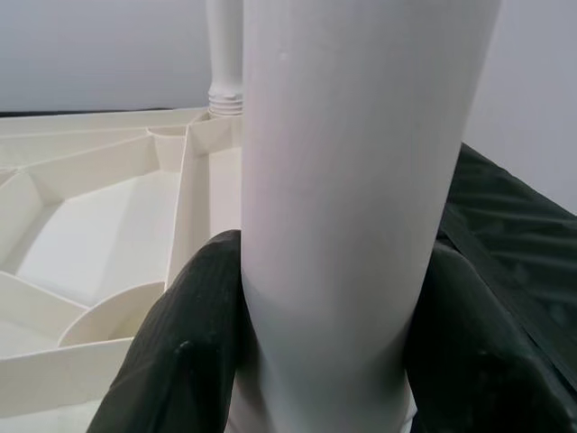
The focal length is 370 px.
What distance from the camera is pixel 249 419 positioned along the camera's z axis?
0.248 ft

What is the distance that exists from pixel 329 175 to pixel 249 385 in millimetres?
46

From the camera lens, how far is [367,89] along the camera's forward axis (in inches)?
1.97

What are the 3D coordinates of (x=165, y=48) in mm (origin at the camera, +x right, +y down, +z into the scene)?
(-149, -198, 440)

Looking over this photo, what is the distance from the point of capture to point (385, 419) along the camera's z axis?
74 millimetres

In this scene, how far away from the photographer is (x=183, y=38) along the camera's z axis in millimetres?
435

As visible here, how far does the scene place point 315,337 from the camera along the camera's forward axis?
0.062 metres

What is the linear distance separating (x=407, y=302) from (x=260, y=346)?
2.8 centimetres

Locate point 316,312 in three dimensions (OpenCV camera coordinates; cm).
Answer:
(0.5, 1.6, 6.0)

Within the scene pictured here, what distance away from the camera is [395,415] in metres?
0.076

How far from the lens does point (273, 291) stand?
2.43 inches

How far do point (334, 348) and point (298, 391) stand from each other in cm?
1.3

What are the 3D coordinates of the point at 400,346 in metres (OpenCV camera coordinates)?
(0.021, 0.025, 0.069)

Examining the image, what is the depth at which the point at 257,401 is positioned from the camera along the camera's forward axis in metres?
0.072

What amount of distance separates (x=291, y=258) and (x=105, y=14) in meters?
0.487

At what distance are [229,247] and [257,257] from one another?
0.014 metres

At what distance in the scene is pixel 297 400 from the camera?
0.224 feet

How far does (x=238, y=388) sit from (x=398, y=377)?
0.032 meters
